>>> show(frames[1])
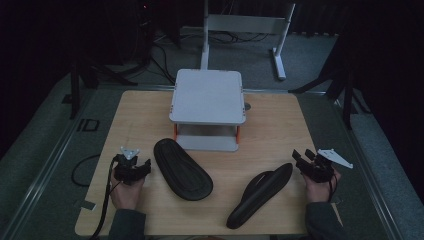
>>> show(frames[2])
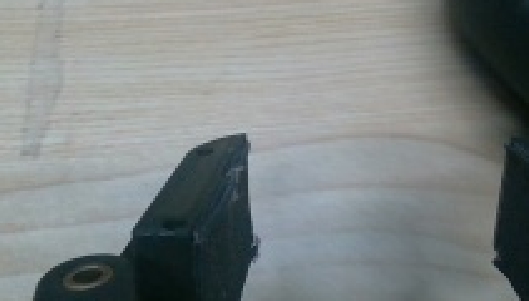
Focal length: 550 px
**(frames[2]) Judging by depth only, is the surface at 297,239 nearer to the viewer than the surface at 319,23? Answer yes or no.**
yes

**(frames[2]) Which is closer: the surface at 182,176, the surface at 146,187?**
surface at 182,176

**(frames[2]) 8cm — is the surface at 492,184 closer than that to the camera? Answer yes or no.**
no

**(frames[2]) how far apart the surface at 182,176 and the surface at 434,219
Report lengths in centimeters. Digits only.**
7.9

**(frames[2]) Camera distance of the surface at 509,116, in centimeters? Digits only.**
15.6

